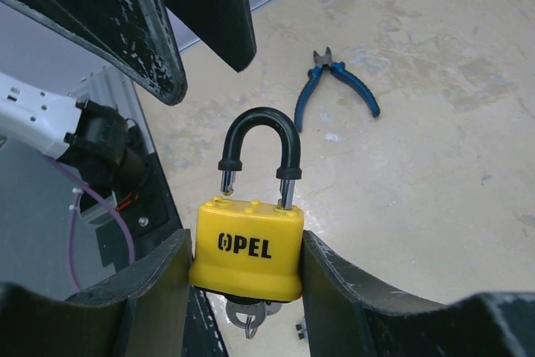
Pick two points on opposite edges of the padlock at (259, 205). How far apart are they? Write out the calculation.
Physical size ≈ 4.0 cm
Edges: (202, 204), (297, 207)
Size in pixels = sqrt((297 - 202)^2 + (207 - 204)^2) = 95 px
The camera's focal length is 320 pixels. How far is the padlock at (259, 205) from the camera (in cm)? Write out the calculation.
Distance from the camera = focal length * physical size / size in pixels = 320 * 4.0 / 95 = 13.5 cm
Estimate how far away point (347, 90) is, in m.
0.485
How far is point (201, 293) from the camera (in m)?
0.412
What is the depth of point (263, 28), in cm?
59.1
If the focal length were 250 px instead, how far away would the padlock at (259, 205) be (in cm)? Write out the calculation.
Distance from the camera = focal length * physical size / size in pixels = 250 * 4.0 / 95 = 10.5 cm
